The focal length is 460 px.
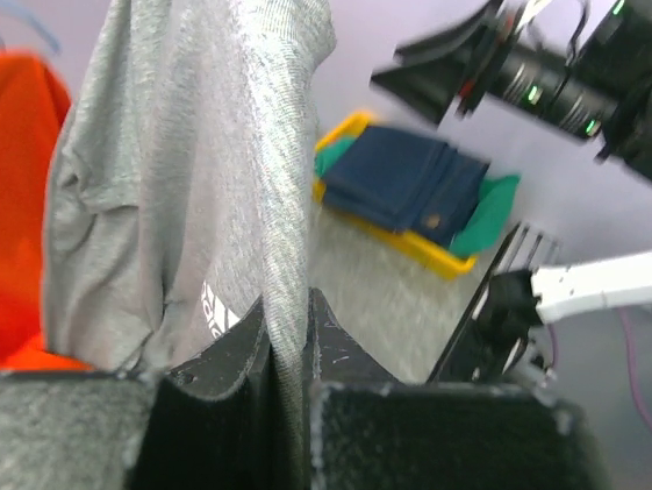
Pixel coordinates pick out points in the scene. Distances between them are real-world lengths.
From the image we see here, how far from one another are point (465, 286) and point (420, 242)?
0.123m

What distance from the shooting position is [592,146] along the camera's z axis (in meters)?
0.770

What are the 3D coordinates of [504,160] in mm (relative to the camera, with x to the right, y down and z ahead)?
(342, -162, 873)

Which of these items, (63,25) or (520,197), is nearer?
(63,25)

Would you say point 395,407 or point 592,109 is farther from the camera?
point 592,109

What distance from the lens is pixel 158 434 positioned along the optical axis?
1.32 inches

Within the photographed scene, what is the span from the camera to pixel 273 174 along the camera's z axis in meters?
0.100

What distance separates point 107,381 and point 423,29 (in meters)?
0.892

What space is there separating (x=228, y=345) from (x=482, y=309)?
27.87 inches

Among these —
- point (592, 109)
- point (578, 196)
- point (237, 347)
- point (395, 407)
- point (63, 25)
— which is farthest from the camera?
point (578, 196)

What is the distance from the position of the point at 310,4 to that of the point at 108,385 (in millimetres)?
104

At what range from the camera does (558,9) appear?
68.3 cm

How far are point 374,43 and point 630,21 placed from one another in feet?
1.961

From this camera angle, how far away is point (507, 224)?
0.950m

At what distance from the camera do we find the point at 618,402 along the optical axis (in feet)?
2.365

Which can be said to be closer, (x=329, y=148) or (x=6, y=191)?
(x=6, y=191)

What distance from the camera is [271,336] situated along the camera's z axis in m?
0.099

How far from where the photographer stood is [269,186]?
0.326 ft

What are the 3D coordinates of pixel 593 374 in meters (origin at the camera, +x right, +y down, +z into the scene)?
(0.435, 0.210, 0.745)

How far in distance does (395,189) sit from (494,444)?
0.821 m

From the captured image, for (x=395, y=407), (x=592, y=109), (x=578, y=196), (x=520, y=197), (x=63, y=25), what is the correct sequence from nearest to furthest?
(x=395, y=407) < (x=592, y=109) < (x=63, y=25) < (x=578, y=196) < (x=520, y=197)

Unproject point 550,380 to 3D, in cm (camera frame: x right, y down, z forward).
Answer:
(35.4, 21.3, 72.2)

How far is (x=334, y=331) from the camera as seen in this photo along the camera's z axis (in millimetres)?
102
